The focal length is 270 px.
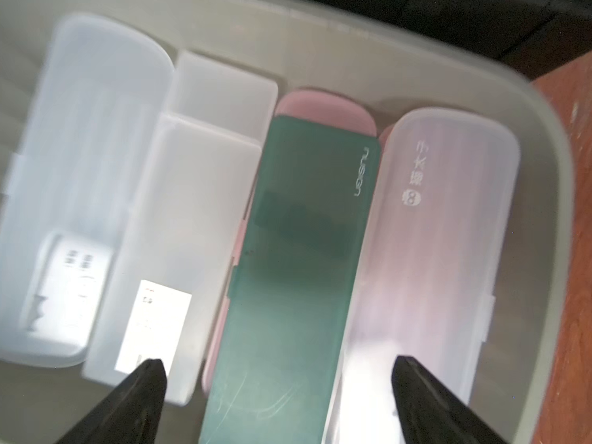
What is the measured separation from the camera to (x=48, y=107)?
0.170 meters

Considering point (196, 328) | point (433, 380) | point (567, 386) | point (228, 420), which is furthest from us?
point (567, 386)

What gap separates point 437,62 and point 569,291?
0.209 m

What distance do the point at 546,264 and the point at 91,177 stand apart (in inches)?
11.21

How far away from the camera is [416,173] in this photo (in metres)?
0.172

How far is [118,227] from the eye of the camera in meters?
0.175

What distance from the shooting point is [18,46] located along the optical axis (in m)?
0.147

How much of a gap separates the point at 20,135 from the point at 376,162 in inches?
9.48

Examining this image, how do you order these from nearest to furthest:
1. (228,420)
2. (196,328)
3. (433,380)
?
1. (433,380)
2. (228,420)
3. (196,328)

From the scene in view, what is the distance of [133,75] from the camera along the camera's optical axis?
0.177 metres

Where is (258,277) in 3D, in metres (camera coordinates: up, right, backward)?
(-0.031, -0.023, -0.157)

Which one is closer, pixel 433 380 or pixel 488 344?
pixel 433 380

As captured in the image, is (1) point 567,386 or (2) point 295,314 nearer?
(2) point 295,314

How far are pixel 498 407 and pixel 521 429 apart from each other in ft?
0.037

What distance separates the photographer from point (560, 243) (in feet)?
0.506

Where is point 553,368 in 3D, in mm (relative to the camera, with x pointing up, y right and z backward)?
(-110, 205, -222)

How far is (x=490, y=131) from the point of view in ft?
0.552

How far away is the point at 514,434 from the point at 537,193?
0.126 m

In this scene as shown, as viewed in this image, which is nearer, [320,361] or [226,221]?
[320,361]

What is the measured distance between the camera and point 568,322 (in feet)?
0.738

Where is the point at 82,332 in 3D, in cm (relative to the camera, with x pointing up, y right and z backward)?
(-6.8, -14.1, -16.8)

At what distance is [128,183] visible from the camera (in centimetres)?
17.6

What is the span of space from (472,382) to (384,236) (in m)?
0.100
